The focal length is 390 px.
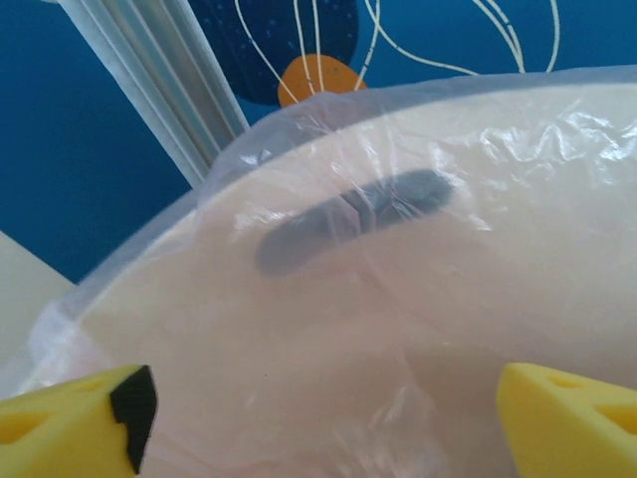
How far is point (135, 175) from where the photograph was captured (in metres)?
0.235

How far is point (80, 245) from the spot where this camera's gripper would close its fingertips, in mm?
175

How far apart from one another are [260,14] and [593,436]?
221mm

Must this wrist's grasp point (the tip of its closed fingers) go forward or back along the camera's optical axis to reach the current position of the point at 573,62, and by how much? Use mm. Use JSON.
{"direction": "forward", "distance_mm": 81}

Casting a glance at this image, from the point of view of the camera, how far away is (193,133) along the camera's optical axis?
0.835 feet

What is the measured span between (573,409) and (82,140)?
0.232 meters

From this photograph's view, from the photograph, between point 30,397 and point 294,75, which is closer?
point 30,397

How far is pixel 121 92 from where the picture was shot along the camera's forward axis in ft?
0.727

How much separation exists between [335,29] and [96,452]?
0.656ft

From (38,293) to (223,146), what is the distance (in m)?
0.141

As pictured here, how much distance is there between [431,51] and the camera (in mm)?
191

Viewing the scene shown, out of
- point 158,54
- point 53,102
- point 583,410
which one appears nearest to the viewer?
point 583,410

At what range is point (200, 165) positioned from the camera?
270 millimetres

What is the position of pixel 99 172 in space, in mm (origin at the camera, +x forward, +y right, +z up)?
(214, -121, 36)

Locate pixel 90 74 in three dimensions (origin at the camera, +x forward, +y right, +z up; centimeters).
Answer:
(20.4, -12.1, 8.7)

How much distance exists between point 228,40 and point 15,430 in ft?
0.700

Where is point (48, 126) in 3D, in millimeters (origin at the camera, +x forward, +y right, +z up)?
(188, -132, 54)

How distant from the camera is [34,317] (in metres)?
0.189

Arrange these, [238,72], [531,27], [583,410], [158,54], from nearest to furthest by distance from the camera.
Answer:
1. [583,410]
2. [531,27]
3. [158,54]
4. [238,72]

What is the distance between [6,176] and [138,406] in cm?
14.6

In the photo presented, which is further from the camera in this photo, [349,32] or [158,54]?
[158,54]

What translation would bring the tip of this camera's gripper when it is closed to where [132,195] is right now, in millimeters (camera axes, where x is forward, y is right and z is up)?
(141, -114, 61)

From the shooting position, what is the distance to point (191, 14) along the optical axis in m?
0.217

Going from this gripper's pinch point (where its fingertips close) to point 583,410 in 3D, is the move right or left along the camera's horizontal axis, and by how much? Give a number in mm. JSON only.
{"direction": "right", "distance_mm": 44}

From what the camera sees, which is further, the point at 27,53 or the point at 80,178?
the point at 80,178

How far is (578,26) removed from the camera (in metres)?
0.163

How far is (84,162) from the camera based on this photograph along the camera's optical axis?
8.09 inches
